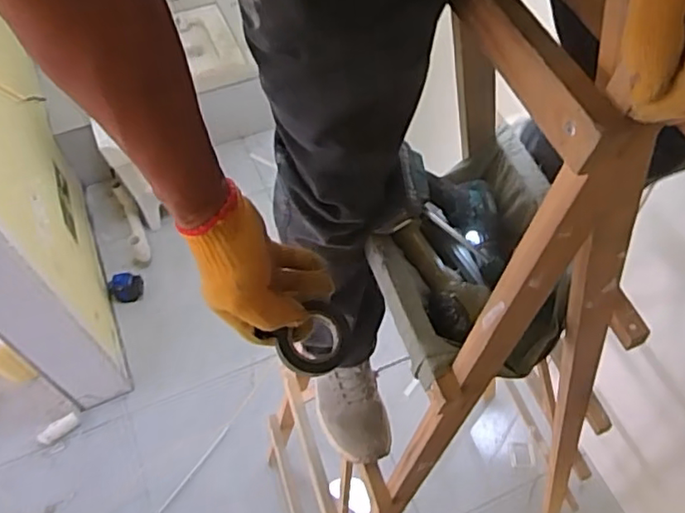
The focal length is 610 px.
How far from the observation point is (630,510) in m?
1.562

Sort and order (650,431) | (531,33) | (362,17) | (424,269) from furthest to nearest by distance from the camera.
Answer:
(650,431) → (424,269) → (362,17) → (531,33)

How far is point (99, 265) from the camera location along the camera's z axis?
212.7cm

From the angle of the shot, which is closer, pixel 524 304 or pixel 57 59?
pixel 57 59

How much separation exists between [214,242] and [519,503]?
1.506 metres

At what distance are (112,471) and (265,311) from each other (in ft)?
4.779

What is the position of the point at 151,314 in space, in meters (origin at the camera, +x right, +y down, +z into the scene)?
(-0.636, 0.194, 2.078)

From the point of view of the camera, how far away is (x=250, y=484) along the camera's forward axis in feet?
5.697

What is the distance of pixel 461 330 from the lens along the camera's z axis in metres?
0.714

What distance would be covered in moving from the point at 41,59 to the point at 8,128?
1490 millimetres

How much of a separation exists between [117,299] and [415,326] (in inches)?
63.01

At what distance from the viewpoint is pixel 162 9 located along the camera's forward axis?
16.14 inches

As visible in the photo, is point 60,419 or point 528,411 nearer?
point 528,411

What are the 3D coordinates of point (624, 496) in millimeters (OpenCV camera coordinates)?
(748, 636, 1577)

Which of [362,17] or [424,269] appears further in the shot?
[424,269]

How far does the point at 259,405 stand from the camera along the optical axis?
1.886m

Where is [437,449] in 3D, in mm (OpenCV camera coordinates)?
(124, 250, 781)

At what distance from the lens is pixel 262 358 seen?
1.958 metres

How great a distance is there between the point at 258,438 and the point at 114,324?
580 mm

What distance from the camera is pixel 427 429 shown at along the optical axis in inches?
29.06

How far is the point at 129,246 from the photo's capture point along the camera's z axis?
221.3 cm

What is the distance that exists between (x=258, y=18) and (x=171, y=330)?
1683 millimetres

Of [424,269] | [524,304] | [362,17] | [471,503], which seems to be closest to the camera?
[362,17]
